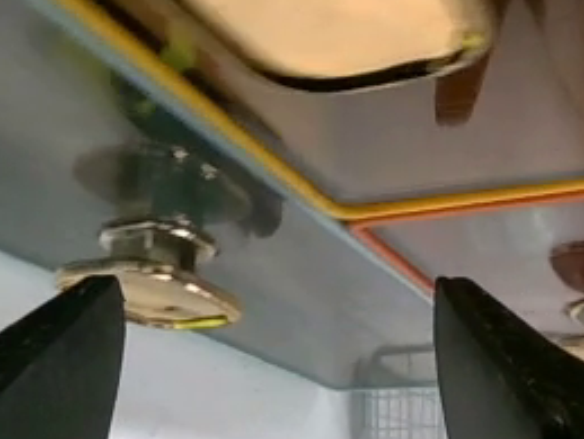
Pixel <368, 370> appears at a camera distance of 11.8 in.
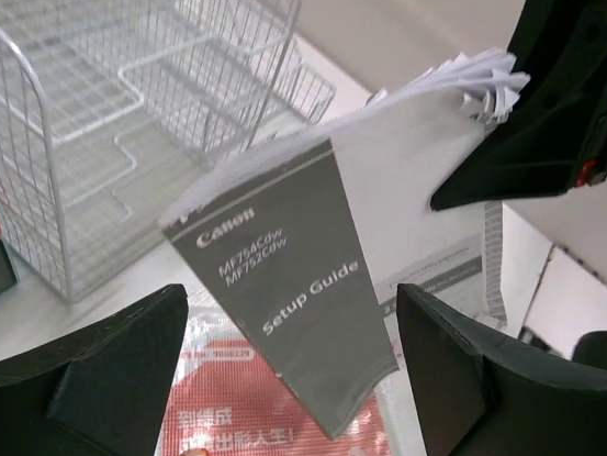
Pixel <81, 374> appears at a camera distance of 3.2 in.
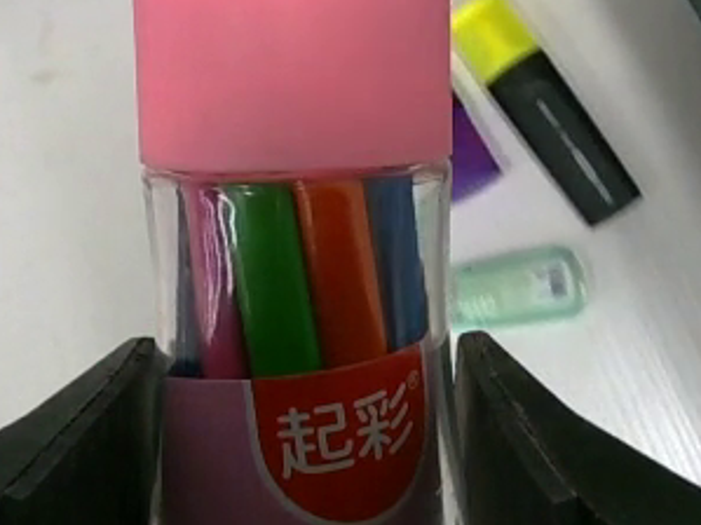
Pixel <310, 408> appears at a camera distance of 4.7 in.
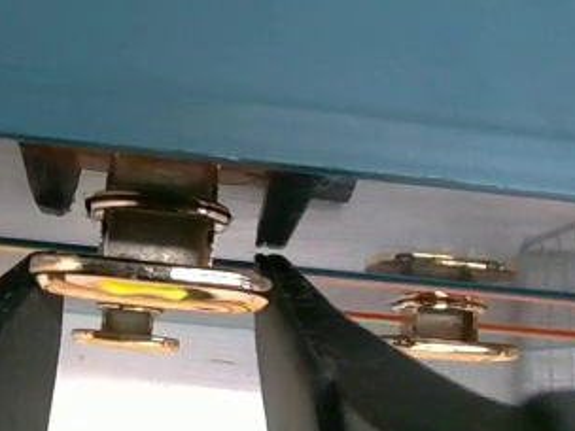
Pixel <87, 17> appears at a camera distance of 3.6 in.
